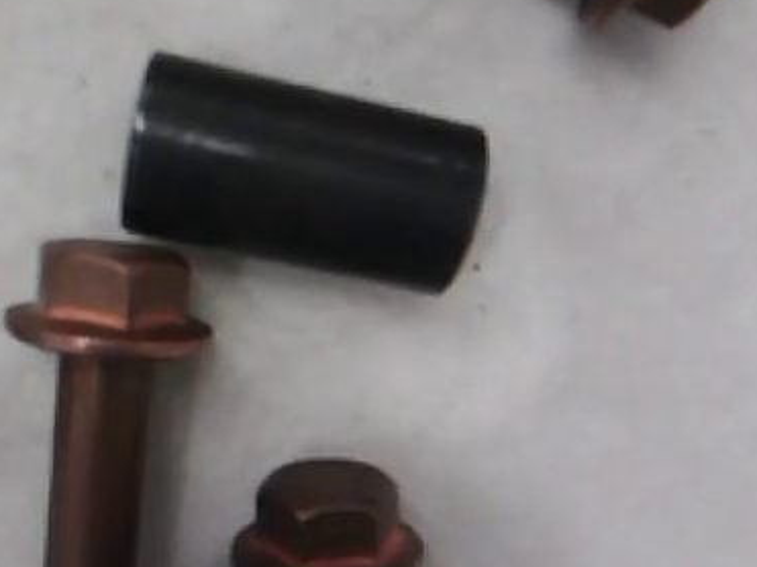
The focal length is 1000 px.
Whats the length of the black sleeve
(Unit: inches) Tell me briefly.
I'd guess 1.3 inches.
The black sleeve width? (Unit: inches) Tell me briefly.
Just about 0.6 inches.
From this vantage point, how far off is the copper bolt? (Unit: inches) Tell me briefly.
It's roughly 3.8 inches from the lens.
